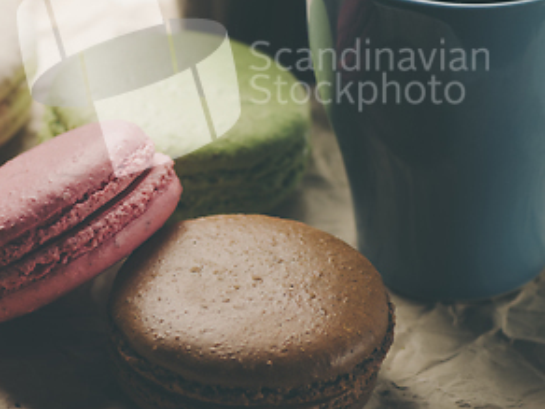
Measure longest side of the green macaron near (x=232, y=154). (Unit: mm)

61

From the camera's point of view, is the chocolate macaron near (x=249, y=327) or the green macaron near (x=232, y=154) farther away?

green macaron

